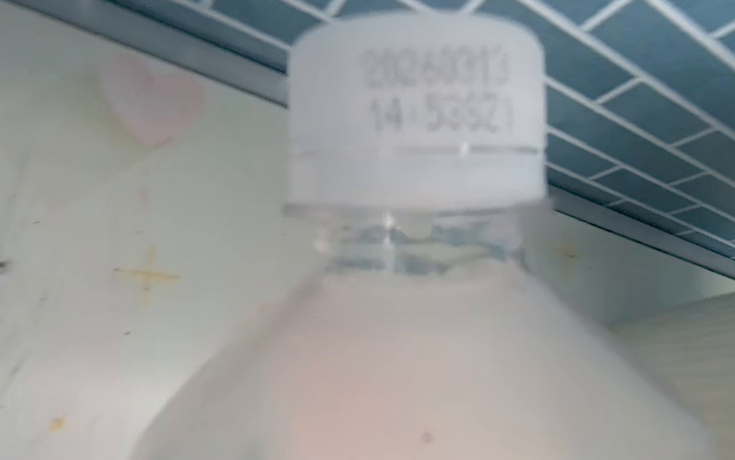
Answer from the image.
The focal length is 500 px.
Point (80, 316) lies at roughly two hundred sixty-two millimetres from the camera.
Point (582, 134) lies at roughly three hundred seventy-two millimetres from the camera.
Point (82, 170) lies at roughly two hundred seventy-eight millimetres from the camera.
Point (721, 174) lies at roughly three hundred ninety-three millimetres from the camera.
